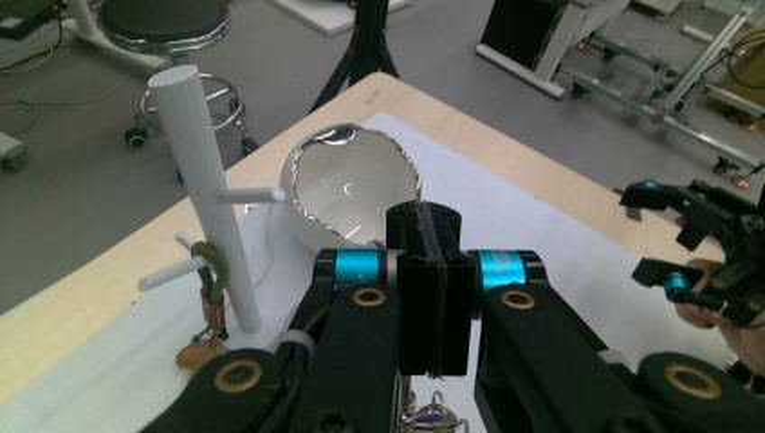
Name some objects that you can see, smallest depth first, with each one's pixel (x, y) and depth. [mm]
1. white peg stand: [183, 109], 160 mm
2. green cord keychain: [206, 345], 323 mm
3. white ceramic bowl: [340, 184], 407 mm
4. black tripod stand: [367, 53], 1344 mm
5. metal frame cart: [668, 100], 1667 mm

